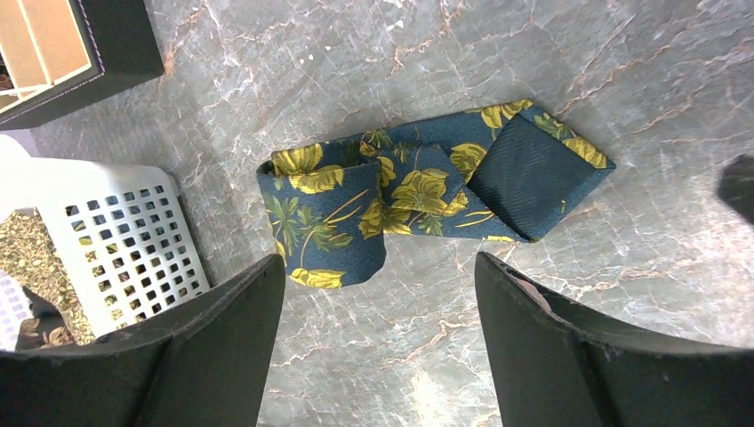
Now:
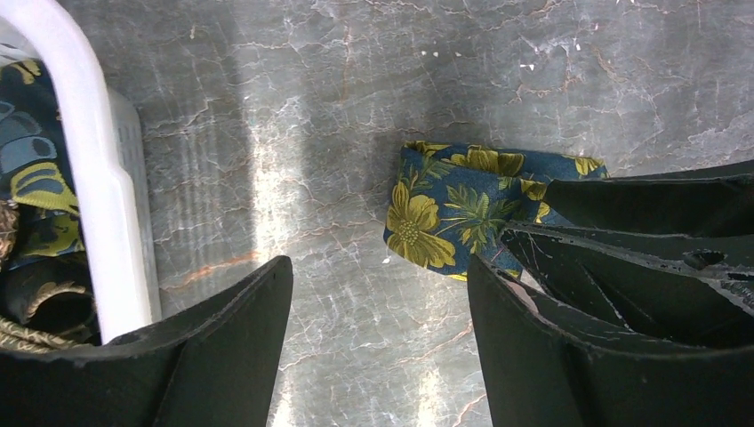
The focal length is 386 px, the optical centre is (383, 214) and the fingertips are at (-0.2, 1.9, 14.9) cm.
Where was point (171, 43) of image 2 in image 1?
[174, 125]
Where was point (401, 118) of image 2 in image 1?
[306, 127]
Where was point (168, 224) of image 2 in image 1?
[209, 246]
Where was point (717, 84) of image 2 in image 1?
out of view
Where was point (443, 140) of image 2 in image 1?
[345, 134]
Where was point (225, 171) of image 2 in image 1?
[222, 203]
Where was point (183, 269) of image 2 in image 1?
[225, 277]
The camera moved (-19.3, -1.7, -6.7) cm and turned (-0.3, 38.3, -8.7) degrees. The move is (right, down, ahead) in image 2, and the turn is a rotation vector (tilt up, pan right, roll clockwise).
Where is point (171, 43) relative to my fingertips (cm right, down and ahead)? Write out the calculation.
In image 1: (174, 125)
Lens distortion: small
With the camera's turn undone = (174, 125) rotated by (0.3, -38.3, 8.7) degrees = (-457, -85)
Disparity in x = -457 − 171 = -628 px
Pixels from centre = -457 − 383 = -840 px
Depth = (focal length × move right − pixels from centre × move ahead) ÷ disparity = (386 × (-19.3) − (-840) × (-6.7)) ÷ (-628) = (-7449.8 − 5628) ÷ (-628) = -13077.8 ÷ (-628) = 20.8 cm
Right of the camera ≈ -11.5 cm
Down from the camera ≈ -9.4 cm
Offset = (right, down, depth) − fingertips = (-11.5, -9.4, 20.8) − (-0.2, 1.9, 14.9) = (-11.3, -11.3, 5.9) cm
Would the fingertips close on that exact spot? no
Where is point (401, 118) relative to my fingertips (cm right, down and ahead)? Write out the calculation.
In image 1: (306, 127)
Lens distortion: small
With the camera's turn undone = (306, 127) rotated by (0.3, -38.3, 8.7) degrees = (-42, 39)
Disparity in x = -42 − 401 = -443 px
Pixels from centre = -42 − 383 = -425 px
Depth = (focal length × move right − pixels from centre × move ahead) ÷ disparity = (386 × (-19.3) − (-425) × (-6.7)) ÷ (-443) = (-7449.8 − 2847.5) ÷ (-443) = -10297.3 ÷ (-443) = 23.2 cm
Right of the camera = (x − centre x) × depth ÷ focal length = (401 − 383) × 23.2 ÷ 386 = 1.1 cm
Down from the camera = (y − centre y) × depth ÷ focal length = (118 − 214) × 23.2 ÷ 386 = -5.8 cm
Offset = (right, down, depth) − fingertips = (1.1, -5.8, 23.2) − (-0.2, 1.9, 14.9) = (1.3, -7.7, 8.3) cm
Would the fingertips close on that exact spot? no
